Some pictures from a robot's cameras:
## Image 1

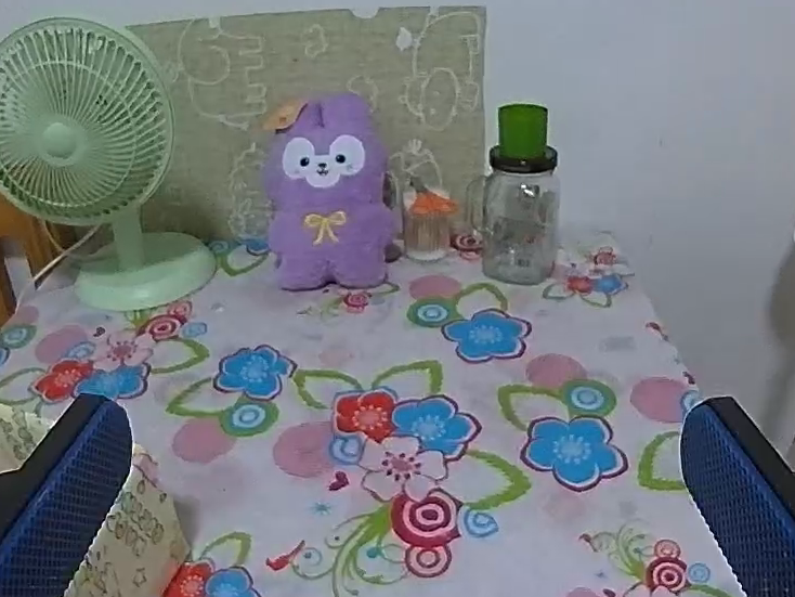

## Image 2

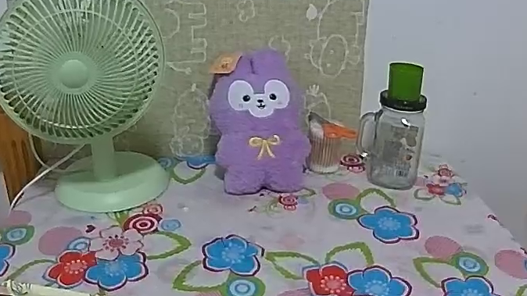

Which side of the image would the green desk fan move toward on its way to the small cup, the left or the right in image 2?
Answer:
Right.
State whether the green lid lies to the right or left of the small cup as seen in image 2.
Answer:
Right.
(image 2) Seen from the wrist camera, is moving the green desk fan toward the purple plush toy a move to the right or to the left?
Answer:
Right.
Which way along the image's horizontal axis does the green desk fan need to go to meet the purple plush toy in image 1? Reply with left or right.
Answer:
Right.
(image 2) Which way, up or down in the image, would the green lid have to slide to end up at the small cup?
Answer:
Down.
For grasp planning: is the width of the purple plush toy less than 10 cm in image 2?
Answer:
No.
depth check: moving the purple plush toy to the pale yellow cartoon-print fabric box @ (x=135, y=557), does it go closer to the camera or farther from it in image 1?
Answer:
Closer.
